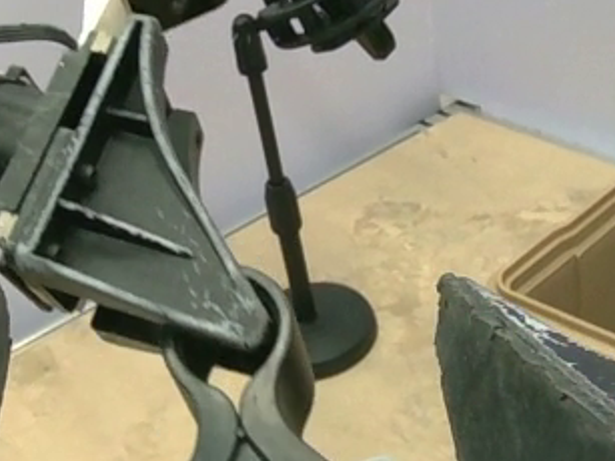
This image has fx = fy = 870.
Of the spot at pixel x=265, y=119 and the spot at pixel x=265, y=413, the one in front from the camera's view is the spot at pixel x=265, y=413.
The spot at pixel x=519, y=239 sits 79 centimetres from the camera.
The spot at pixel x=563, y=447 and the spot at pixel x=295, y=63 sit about 87 centimetres from each other.
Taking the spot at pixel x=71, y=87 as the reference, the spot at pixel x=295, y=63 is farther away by 64 centimetres.
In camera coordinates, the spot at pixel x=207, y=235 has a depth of 28 centimetres.
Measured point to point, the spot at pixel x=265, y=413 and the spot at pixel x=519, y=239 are 58 centimetres apart.
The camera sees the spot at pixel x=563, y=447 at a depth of 10 centimetres.
